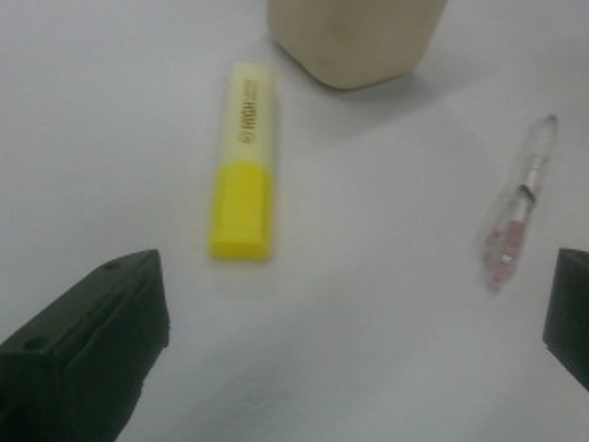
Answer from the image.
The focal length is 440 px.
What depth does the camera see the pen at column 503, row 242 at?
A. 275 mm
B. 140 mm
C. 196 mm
C.
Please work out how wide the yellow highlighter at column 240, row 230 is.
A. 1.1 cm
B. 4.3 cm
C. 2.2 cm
C.
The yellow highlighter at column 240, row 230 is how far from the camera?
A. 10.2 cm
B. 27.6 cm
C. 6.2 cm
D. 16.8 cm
D.
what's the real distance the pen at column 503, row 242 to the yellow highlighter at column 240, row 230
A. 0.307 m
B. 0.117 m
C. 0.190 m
B.
